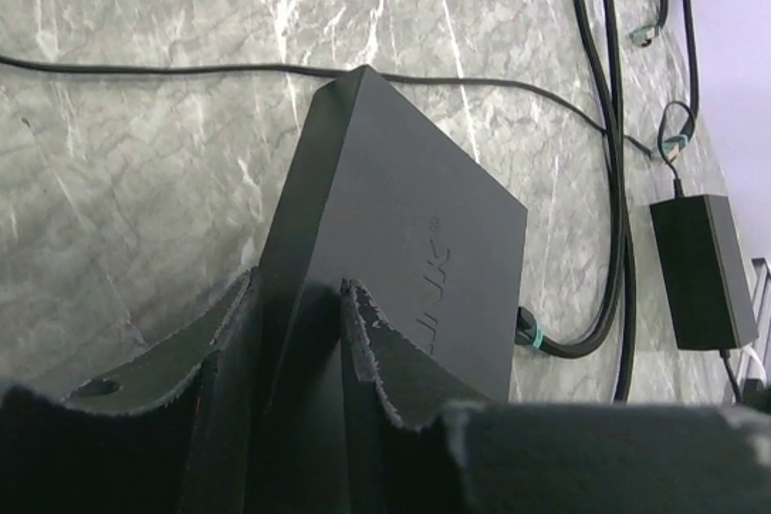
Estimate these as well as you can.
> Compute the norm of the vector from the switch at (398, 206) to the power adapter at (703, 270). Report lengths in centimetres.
30.8 centimetres
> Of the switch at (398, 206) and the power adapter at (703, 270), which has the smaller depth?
The switch
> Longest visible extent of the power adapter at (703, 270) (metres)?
0.104 metres
